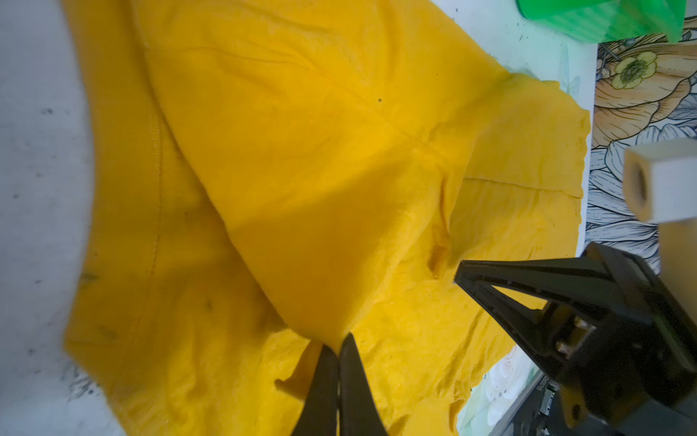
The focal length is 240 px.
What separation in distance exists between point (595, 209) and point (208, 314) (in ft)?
2.551

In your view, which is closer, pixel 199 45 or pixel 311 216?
pixel 199 45

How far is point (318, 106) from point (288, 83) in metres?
0.019

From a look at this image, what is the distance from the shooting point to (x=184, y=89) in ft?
0.302

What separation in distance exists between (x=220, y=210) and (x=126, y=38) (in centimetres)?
6.5

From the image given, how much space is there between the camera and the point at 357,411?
0.061 meters

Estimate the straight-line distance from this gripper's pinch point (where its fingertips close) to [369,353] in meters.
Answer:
0.086

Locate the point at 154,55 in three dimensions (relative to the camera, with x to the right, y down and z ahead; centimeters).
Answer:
(-6.4, -5.0, 8.5)

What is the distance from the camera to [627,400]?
12.3 centimetres

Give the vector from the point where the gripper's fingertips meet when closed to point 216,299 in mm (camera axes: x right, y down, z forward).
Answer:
(-55, -13, 17)

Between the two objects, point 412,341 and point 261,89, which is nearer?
point 261,89

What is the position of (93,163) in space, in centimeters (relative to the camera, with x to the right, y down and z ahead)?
(-9.0, -1.6, 8.9)

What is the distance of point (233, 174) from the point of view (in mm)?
104

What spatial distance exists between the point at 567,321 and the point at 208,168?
21.0 centimetres

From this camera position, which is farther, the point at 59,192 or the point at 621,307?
the point at 621,307

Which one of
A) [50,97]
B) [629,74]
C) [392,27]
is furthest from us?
[629,74]

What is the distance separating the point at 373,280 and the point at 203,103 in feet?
0.322

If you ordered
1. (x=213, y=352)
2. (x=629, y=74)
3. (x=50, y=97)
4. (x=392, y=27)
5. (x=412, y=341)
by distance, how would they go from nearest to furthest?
(x=50, y=97)
(x=213, y=352)
(x=392, y=27)
(x=412, y=341)
(x=629, y=74)

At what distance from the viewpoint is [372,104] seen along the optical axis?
5.69 inches

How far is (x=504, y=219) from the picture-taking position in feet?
0.909

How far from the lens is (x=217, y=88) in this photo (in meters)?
0.098

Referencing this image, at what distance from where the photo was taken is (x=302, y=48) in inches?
4.35

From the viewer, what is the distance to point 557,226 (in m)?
0.386

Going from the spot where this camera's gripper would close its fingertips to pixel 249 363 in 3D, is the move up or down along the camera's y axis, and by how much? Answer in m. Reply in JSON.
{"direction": "down", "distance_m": 0.019}

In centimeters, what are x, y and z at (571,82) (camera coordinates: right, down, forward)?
(37.3, -19.0, 39.2)

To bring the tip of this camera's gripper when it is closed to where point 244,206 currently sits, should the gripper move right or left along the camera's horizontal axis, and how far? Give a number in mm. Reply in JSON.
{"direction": "left", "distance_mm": 41}

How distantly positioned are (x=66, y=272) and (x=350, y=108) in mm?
135
